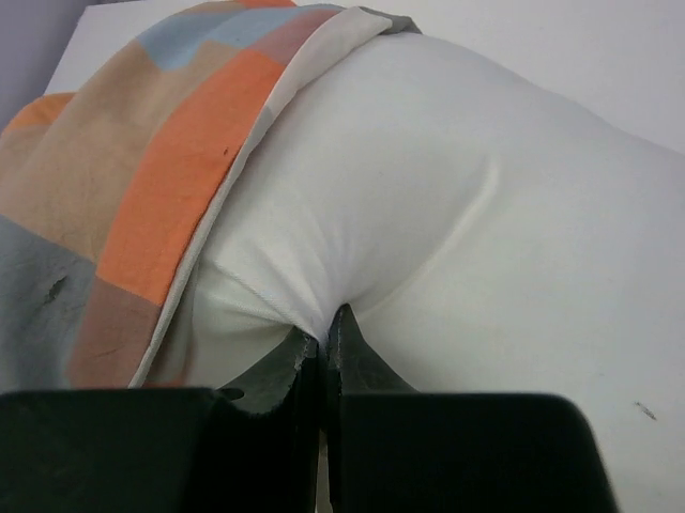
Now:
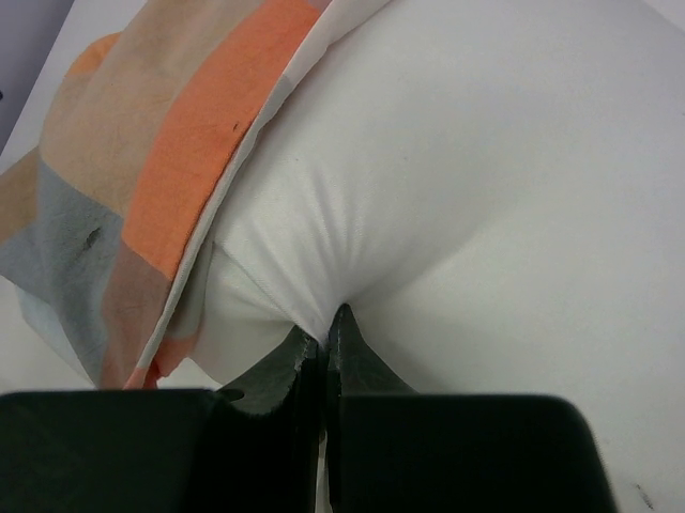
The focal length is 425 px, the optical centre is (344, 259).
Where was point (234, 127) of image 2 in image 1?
moved
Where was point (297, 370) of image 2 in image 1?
on the gripper
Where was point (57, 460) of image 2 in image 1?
on the gripper
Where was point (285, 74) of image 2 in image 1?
moved
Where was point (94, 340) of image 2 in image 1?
hidden
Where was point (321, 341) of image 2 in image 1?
on the gripper
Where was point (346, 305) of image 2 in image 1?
on the gripper
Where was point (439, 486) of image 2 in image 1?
on the gripper
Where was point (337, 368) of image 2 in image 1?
on the gripper
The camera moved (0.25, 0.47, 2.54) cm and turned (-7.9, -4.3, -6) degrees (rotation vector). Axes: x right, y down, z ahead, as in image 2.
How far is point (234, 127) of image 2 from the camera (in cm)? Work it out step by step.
Same point in image 1: it moved, so can't triangulate
Depth ≈ 12.3 cm
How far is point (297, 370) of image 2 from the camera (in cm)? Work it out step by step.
Same point in image 1: it moves with the camera, so can't triangulate
Depth ≈ 8.8 cm
